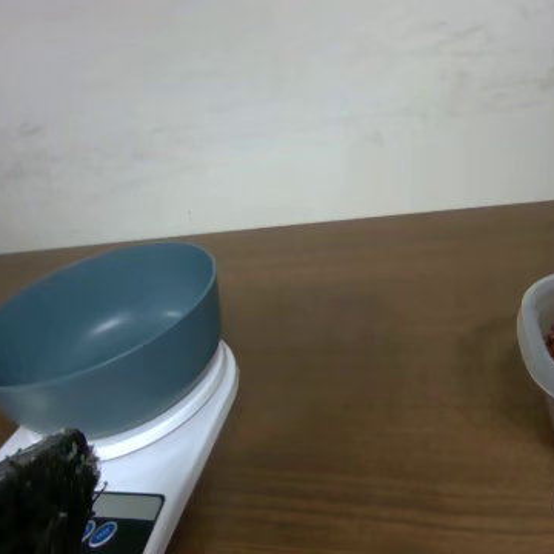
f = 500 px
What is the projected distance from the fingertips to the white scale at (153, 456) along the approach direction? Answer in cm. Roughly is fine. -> About 16 cm along the axis.
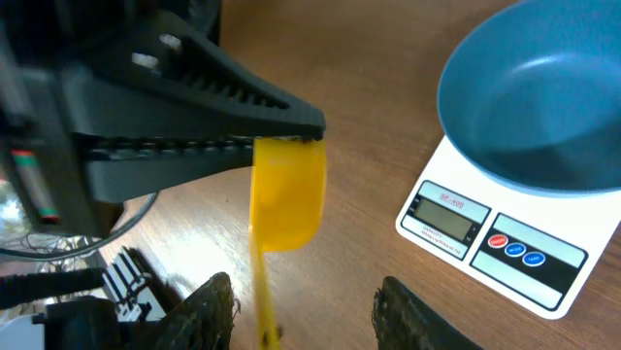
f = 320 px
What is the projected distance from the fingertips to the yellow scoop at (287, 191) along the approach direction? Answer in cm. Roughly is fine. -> About 3 cm along the axis.
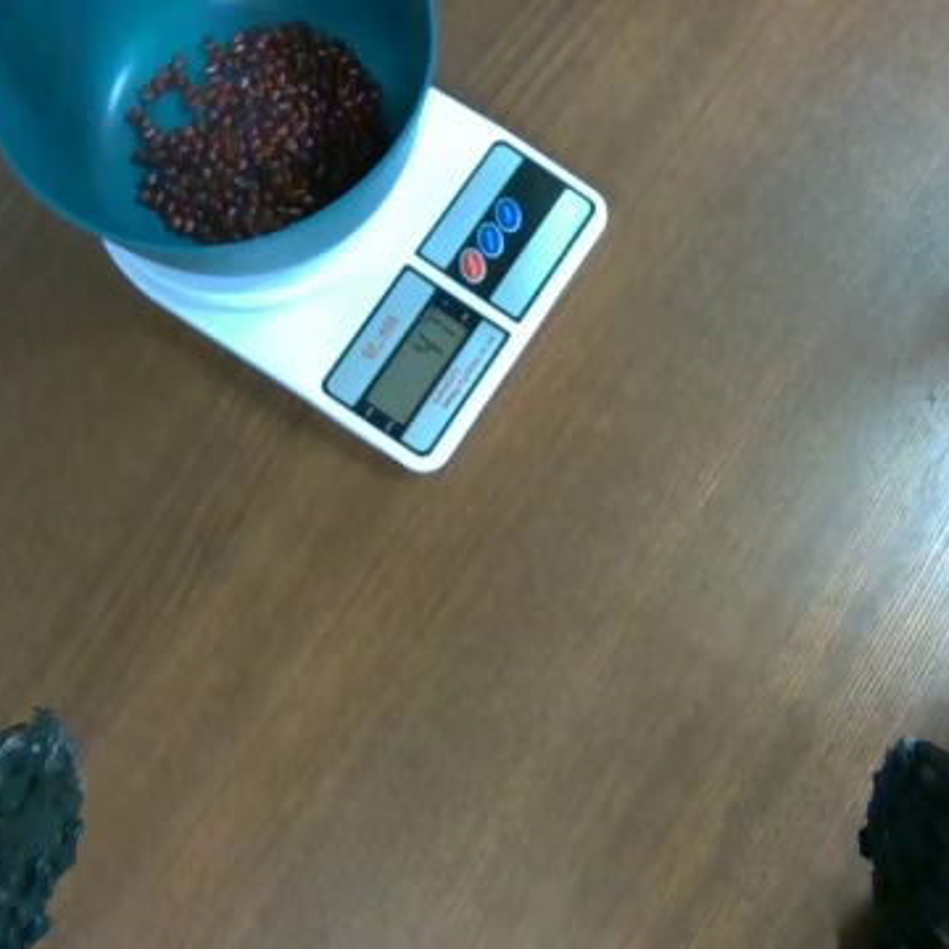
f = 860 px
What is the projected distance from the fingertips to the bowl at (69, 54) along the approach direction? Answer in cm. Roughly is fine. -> About 32 cm along the axis.
